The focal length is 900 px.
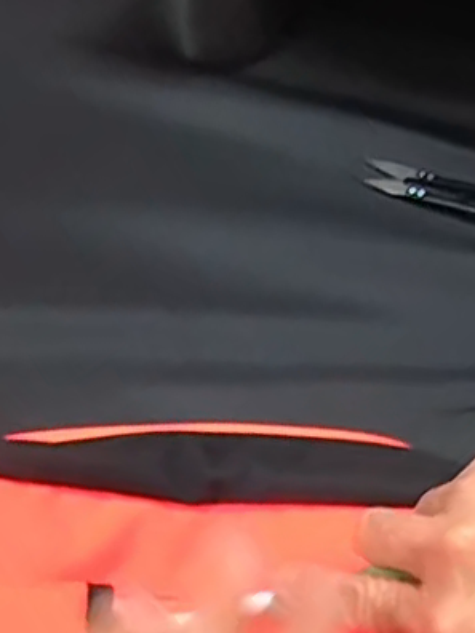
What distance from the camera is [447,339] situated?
45.8cm

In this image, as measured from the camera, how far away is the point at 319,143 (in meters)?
0.529

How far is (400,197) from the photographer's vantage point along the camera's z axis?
0.503m

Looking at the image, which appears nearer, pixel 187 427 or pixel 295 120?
pixel 187 427

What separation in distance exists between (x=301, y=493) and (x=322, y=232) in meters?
0.182

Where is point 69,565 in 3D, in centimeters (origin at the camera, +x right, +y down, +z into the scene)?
(-6.4, 9.5, 34.3)

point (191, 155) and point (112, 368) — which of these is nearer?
point (112, 368)

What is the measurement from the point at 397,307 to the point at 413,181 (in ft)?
0.266

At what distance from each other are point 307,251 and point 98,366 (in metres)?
0.129

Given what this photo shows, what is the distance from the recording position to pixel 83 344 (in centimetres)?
46.2

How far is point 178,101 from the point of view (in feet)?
1.781

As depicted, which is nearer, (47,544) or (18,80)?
(47,544)

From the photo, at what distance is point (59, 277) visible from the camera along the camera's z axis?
0.495 meters

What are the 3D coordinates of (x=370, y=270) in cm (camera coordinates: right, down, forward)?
(7.1, -2.4, 48.1)

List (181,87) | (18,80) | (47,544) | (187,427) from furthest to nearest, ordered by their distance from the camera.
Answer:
(18,80)
(181,87)
(187,427)
(47,544)

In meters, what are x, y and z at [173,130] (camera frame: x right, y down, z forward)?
(-0.037, -0.108, 0.531)

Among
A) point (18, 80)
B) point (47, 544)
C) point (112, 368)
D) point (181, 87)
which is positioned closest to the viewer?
point (47, 544)

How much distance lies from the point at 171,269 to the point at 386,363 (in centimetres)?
12.6

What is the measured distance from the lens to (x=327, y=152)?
0.526 m

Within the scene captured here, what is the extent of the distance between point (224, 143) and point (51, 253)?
118 millimetres

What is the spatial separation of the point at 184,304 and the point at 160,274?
0.025 m

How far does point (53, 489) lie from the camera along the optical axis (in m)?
0.362

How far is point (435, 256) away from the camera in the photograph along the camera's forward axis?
48.2 centimetres
